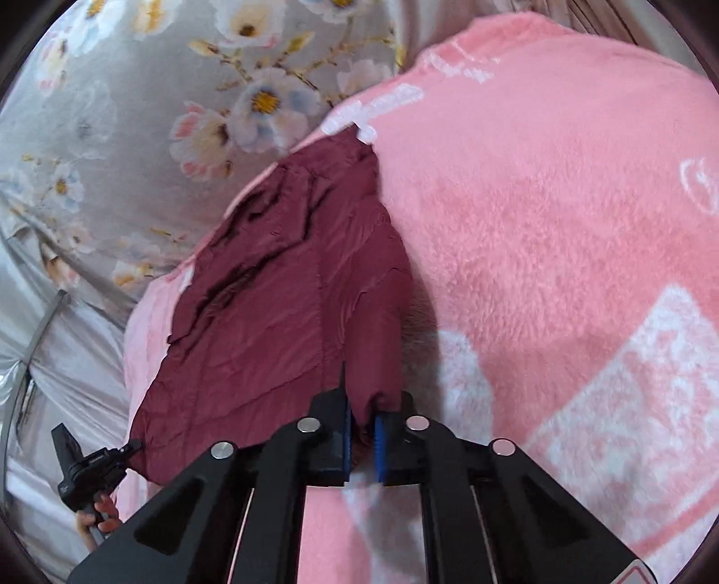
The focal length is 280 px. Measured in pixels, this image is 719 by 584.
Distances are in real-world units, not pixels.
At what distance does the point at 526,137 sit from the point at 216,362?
0.36m

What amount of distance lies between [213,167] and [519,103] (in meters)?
0.64

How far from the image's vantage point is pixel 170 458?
0.746 feet

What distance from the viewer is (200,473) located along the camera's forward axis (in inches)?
2.14

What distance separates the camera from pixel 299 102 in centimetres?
49.8

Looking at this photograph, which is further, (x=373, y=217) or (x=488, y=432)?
(x=373, y=217)

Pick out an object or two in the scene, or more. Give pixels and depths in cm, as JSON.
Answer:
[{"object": "pink blanket", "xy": [562, 225], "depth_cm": 11.7}]

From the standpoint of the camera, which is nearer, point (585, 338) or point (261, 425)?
point (585, 338)

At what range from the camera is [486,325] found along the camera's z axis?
0.12 m

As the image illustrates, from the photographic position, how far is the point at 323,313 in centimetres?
20.0

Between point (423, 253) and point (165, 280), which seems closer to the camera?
point (423, 253)

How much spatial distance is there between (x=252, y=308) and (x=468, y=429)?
239 millimetres

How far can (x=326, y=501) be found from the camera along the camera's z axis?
12.4 centimetres

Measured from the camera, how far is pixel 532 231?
0.422 ft

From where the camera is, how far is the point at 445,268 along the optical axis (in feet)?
0.52

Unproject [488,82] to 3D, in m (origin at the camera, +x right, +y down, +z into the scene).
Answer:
(0.167, -0.288, 0.253)

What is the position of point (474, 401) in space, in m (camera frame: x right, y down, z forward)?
(0.049, 0.044, 0.110)

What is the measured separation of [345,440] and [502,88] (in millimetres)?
375
